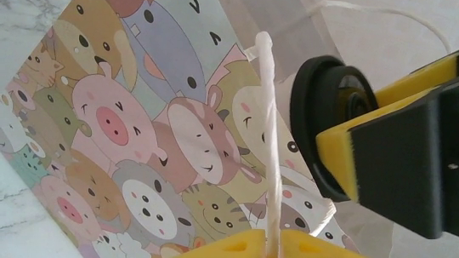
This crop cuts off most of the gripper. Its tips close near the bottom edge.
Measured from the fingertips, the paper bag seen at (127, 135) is 144 mm away.
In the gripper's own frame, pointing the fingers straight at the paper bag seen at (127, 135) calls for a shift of 91 mm left and 24 mm down.
